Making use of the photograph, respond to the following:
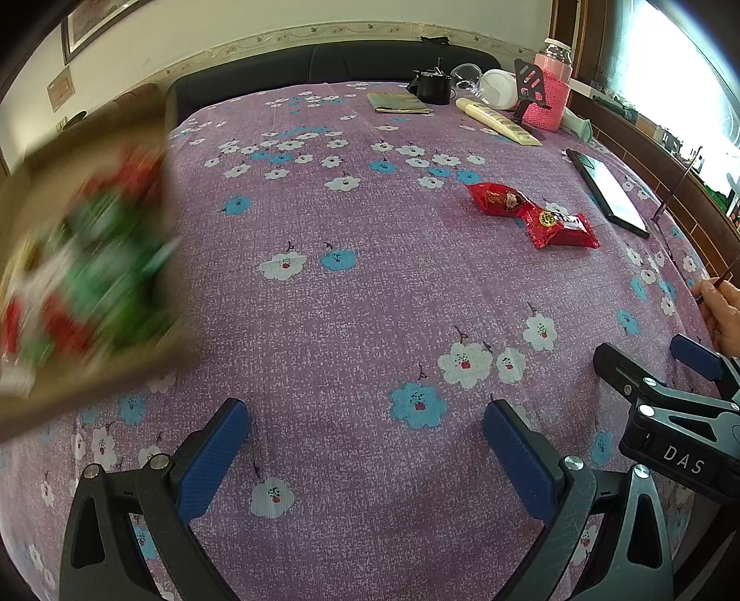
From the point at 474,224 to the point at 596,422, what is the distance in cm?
14.7

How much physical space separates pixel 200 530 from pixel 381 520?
0.251 feet

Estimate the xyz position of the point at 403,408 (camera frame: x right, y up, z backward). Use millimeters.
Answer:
(15, -37, -113)

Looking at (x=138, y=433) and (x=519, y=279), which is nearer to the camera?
(x=138, y=433)

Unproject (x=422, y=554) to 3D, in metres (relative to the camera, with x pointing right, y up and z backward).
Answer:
(0.021, -0.089, -0.079)

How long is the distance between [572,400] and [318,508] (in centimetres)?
12.7

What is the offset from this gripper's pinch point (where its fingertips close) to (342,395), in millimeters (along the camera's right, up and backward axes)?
(-10, 3, 14)

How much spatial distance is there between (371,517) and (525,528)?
0.07 m

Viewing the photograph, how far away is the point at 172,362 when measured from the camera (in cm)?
12.3

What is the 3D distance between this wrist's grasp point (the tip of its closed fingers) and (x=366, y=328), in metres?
0.03

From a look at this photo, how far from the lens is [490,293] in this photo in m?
0.14

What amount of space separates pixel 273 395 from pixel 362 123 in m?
0.32

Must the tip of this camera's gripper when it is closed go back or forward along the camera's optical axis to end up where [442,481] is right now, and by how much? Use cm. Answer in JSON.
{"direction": "back", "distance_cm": 3.5}

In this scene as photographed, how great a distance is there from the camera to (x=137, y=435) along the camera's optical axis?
99 millimetres

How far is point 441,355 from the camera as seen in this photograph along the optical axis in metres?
0.13

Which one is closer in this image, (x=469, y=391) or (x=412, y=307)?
(x=469, y=391)

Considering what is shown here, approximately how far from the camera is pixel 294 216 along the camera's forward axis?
0.18 meters

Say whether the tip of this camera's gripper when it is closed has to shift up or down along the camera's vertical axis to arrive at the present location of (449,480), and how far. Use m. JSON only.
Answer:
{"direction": "down", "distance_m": 0.029}

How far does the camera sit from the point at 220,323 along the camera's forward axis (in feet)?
0.45

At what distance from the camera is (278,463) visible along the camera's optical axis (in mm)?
100

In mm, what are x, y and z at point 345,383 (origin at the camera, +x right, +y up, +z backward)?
(-9, -28, -119)

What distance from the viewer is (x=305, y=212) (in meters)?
0.18

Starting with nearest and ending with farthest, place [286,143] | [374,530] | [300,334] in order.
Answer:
1. [374,530]
2. [300,334]
3. [286,143]

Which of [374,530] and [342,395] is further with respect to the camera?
[342,395]

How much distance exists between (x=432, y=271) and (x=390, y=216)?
5.4 cm

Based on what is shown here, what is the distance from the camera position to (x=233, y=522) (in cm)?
8.3

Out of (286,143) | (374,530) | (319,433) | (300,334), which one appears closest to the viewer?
(374,530)
